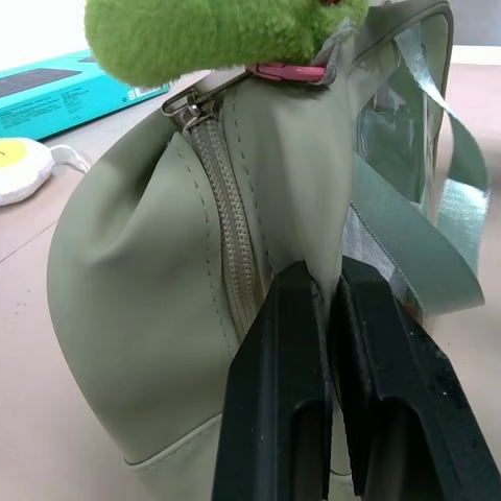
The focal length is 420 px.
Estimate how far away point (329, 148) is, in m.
0.086
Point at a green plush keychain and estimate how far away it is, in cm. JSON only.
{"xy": [149, 42], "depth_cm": 7.3}
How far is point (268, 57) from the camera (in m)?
0.084
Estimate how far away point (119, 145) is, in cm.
10.4
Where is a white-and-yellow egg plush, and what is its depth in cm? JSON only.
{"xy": [3, 171], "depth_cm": 34.4}
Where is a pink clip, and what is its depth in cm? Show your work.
Pixel: (271, 70)
Endpoints: (246, 69), (323, 73)
Size in pixels = sqrt((323 - 246)^2 + (73 - 69)^2) = 77 px
Real size: about 1.6 cm
Depth = focal length * real size / size in pixels = 420 * 1.6 / 77 = 8.7 cm
